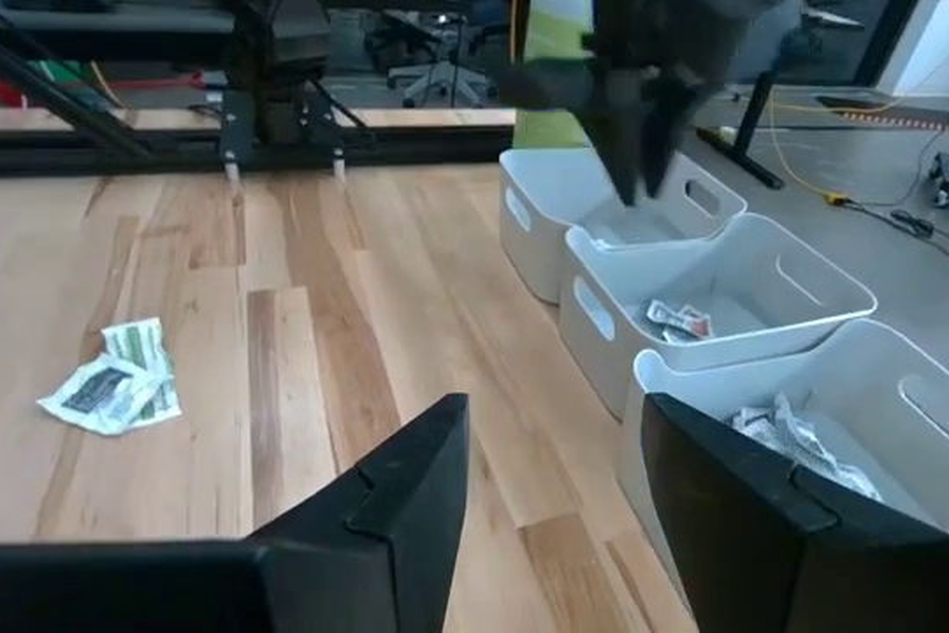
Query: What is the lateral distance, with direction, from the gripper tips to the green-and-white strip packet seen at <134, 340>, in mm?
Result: left by 263
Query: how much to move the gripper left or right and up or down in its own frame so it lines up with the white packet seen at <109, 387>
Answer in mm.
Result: left by 259, then down by 108
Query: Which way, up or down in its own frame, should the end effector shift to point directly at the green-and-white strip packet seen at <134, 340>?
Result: down
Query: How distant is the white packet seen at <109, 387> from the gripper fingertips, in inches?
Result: 13.9
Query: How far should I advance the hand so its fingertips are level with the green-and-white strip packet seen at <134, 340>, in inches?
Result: 9.9
